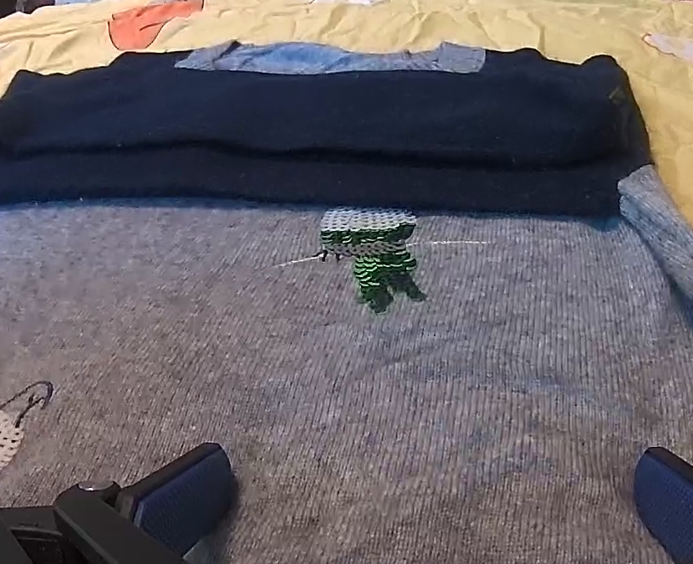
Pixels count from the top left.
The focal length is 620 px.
- From the navy sleeves near (296, 141), how far is the point at (99, 175)? In cm, please. Tell me briefly.
- Around 8.9cm.
- Between the point at (680, 234) and the point at (415, 126), what's the distance? In cm, please. Tell me briefly.
- About 12.4cm.
- Report the depth value at the navy sleeves near (296, 141). In cm, please. Answer in a sentence.
- It's about 26.2cm away.
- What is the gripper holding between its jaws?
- Nothing, the jaws are apart
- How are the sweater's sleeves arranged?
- The sleeves are folded across the upper front of the sweater.
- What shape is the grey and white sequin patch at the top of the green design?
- Roughly rectangular
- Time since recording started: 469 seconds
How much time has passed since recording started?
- 469 seconds have passed since recording started.
